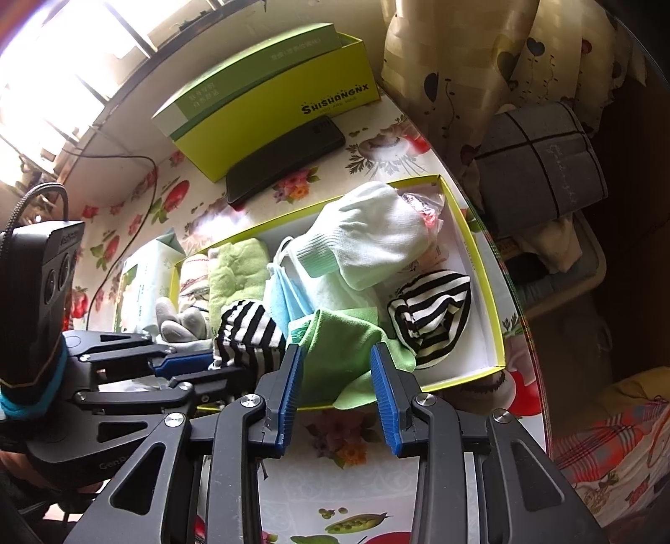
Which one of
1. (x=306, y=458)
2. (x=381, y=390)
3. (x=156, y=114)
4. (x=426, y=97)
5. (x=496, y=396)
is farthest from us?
(x=426, y=97)

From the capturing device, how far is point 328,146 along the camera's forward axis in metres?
0.268

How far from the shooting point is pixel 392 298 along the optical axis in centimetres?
17.1

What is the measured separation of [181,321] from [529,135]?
23.85 inches

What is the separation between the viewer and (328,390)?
158 mm

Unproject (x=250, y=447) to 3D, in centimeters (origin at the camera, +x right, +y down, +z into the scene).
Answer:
(-2.6, 5.0, 6.5)

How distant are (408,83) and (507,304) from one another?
11.72 inches

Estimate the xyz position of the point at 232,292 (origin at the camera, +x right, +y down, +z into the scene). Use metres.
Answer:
(-0.086, 0.006, 0.206)

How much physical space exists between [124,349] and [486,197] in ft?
1.732

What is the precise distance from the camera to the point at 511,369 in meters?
0.148

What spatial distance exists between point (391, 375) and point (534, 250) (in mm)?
496

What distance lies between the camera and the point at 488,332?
0.151 metres

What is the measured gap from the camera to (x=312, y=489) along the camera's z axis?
0.165 meters

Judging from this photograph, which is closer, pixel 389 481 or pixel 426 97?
pixel 389 481

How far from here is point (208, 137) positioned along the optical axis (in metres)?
0.267

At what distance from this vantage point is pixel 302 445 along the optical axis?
0.181 m

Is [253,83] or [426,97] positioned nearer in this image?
[253,83]

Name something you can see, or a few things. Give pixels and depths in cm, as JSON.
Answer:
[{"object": "green cloth", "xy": [335, 330], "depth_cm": 14.4}, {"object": "white sock", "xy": [369, 238], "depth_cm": 15.8}]
